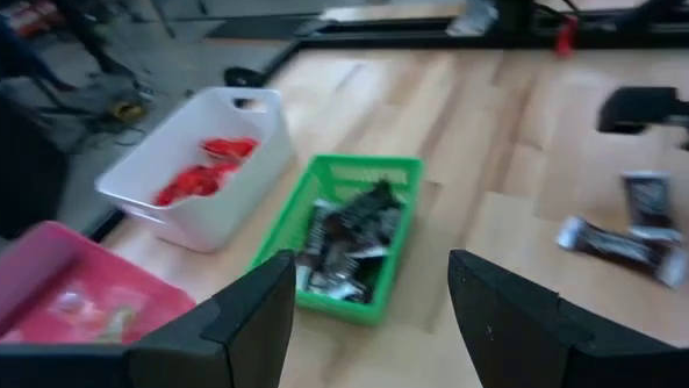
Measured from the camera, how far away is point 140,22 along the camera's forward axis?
425.1cm

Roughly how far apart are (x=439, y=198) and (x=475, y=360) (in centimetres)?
29.5

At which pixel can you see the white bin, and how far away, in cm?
[202, 172], 46.3 cm

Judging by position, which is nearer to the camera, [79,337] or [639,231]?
[639,231]

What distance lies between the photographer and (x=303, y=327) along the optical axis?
1.022ft

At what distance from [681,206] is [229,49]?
11.809 feet

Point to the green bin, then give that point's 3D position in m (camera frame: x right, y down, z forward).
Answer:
(353, 238), at (0.008, 0.039, 0.329)

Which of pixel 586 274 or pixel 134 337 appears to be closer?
pixel 586 274

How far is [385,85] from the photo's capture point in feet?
1.810

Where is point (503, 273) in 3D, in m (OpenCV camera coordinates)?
(0.037, 0.019, 0.088)

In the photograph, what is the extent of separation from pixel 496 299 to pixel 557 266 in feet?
0.849

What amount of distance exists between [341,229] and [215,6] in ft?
15.841

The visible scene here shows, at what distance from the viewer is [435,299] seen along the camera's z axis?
30.1 centimetres

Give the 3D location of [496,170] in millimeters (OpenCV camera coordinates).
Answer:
(154, -24, 383)

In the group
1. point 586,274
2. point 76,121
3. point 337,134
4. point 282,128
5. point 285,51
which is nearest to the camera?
point 586,274

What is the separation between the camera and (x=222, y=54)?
3360mm

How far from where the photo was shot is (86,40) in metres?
3.157

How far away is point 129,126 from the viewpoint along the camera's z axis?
2.806m

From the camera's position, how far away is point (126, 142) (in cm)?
263.6
